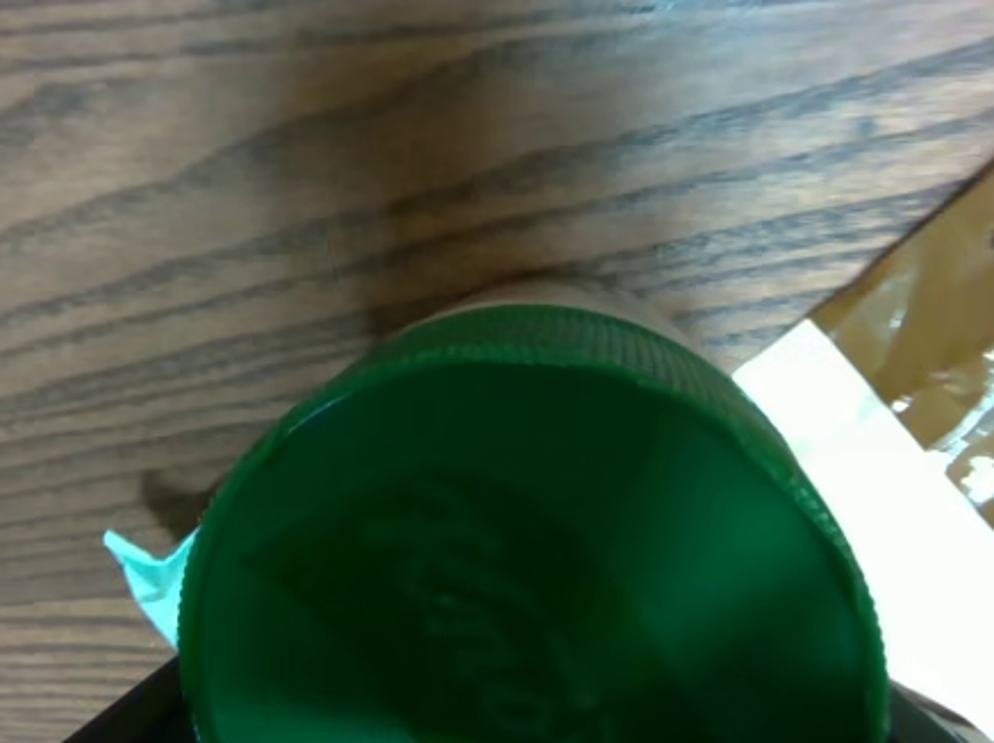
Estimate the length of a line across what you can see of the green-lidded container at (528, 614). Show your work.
Physical span ≈ 6.0 cm
Edge pixels: (194, 553), (849, 553)
Apparent span = 849 − 194 = 655 px
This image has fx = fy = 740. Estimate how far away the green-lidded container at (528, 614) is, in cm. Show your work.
Distance = focal length × physical span ÷ apparent span = 740 × 6.0 ÷ 655 = 6.8 cm
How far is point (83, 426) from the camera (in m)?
0.164
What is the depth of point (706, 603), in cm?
6.7
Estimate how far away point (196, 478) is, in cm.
16.9
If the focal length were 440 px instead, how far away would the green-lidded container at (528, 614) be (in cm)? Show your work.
Distance = focal length × physical span ÷ apparent span = 440 × 6.0 ÷ 655 = 4.0 cm
